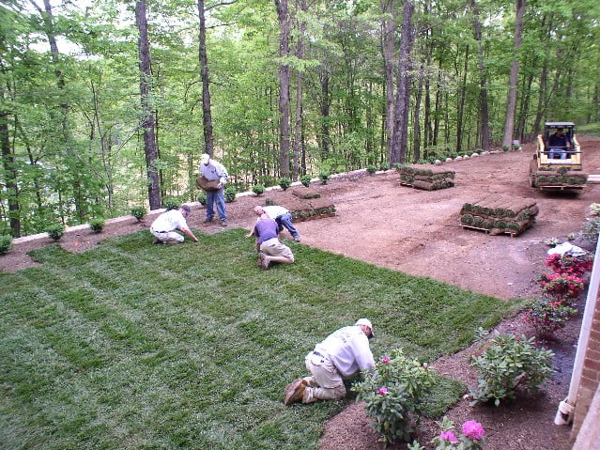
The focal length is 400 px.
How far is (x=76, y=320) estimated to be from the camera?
5.94 meters

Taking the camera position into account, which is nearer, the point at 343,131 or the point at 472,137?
the point at 343,131

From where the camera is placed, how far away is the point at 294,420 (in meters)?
3.87

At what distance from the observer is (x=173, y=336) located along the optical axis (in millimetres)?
5432

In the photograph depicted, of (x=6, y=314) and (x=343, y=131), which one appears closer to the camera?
(x=6, y=314)

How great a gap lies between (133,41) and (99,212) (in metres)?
5.33

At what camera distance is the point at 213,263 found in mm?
7709

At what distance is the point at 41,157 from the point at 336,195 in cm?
840

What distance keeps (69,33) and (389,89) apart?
1307 centimetres

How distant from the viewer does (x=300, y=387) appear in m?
4.09

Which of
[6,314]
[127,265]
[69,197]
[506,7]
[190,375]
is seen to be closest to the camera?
[190,375]

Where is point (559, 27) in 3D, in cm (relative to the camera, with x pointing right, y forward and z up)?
(1321, 2014, 1005)

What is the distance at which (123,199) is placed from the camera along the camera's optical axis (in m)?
16.4

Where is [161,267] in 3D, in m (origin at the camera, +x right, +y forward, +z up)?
(-2.70, 7.67, -0.82)

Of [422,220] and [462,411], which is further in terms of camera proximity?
[422,220]

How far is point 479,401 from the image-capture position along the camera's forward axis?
372 centimetres

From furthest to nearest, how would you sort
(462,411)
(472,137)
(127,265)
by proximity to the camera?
(472,137), (127,265), (462,411)

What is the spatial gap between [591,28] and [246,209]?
58.5 ft

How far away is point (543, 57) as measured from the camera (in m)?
18.6

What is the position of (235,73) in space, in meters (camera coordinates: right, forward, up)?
(-2.61, 15.94, 6.09)

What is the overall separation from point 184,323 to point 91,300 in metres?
1.97

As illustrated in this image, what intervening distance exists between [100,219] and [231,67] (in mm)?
8594

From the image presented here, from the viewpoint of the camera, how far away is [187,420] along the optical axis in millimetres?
3931
